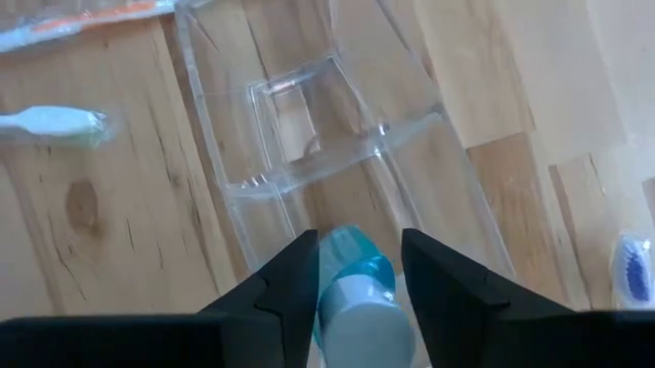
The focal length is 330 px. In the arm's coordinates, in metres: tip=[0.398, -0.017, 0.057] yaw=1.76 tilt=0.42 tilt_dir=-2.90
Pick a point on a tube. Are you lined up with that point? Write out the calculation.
Tube: at (353, 291)
Going straight down, the gripper lands at: (357, 226)
Offset right in the image ≈ -0.004 m
Offset up in the image ≈ -0.011 m
Image right, in the arm's axes = (cos(yaw), sin(yaw)) = (cos(1.76), sin(1.76)) = (-0.188, 0.982)
Image up, in the arm's axes = (-sin(yaw), cos(yaw)) = (-0.982, -0.188)
Move = offset right · image right + offset up · image up = -0.004 · (-0.188, 0.982) + (-0.011) · (-0.982, -0.188) = (0.012, -0.002) m
Target = tip + move = (0.398, -0.017) + (0.012, -0.002) = (0.410, -0.019) m
Length of the move = √(0.012² + (-0.002)²) = 0.012 m
Lined up (within 0.02 m)? 0.012 < 0.02, so yes
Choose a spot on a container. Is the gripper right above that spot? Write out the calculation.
Container: at (308, 134)
Going straight down, the gripper lands at: (357, 226)
Offset right in the image ≈ -0.025 m
Offset up in the image ≈ 0.049 m
Image right, in the arm's axes = (cos(yaw), sin(yaw)) = (cos(1.76), sin(1.76)) = (-0.188, 0.982)
Image up, in the arm's axes = (-sin(yaw), cos(yaw)) = (-0.982, -0.188)
Move = offset right · image right + offset up · image up = -0.025 · (-0.188, 0.982) + 0.049 · (-0.982, -0.188) = (-0.043, -0.034) m
Target = tip + move = (0.398, -0.017) + (-0.043, -0.034) = (0.355, -0.051) m
Length of the move = √((-0.043)² + (-0.034)²) = 0.055 m
Lined up (within 0.02 m)? 0.055 ≥ 0.02, so no
